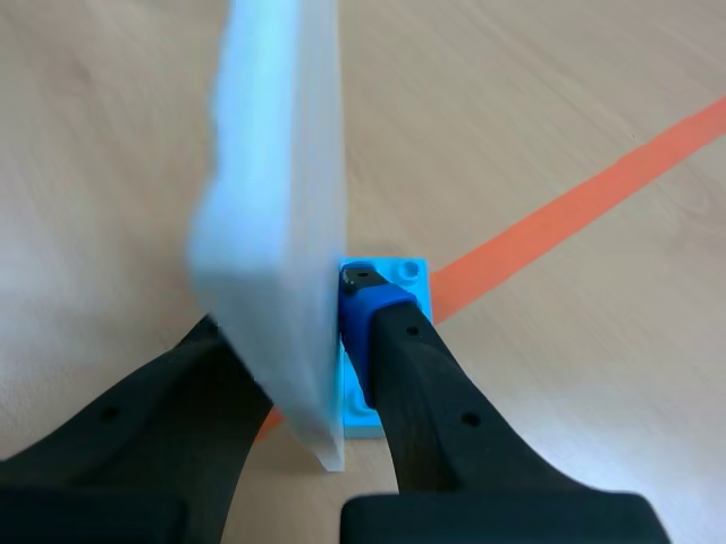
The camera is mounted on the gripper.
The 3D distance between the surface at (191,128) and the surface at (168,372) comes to 0.194 m.
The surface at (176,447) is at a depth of 0.073 m.
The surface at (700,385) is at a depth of 0.184 m.
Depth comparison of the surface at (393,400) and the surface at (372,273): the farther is the surface at (372,273).
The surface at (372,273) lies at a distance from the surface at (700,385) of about 0.158 m.
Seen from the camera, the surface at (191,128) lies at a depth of 0.236 m.
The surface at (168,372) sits 0.077 m from the camera.
